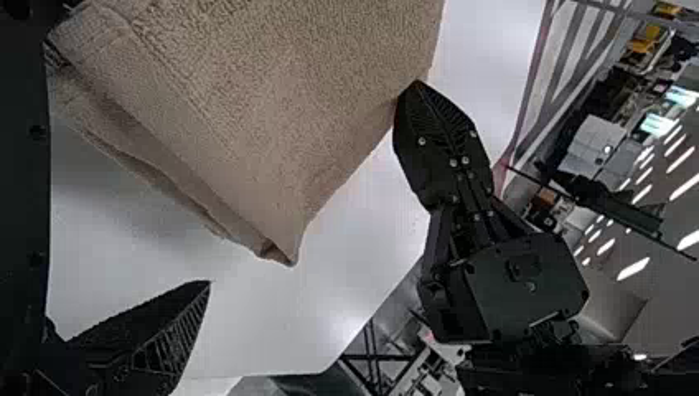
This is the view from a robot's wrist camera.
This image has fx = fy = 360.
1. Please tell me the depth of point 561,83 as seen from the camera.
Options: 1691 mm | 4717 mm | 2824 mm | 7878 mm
4717 mm
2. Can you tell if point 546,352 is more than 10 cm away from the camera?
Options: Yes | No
Yes
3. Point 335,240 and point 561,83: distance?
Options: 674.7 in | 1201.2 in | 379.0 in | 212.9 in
212.9 in
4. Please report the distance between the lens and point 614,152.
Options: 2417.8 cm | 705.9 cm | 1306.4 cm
705.9 cm
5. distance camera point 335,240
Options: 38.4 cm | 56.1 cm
38.4 cm
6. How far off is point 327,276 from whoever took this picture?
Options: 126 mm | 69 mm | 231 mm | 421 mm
421 mm
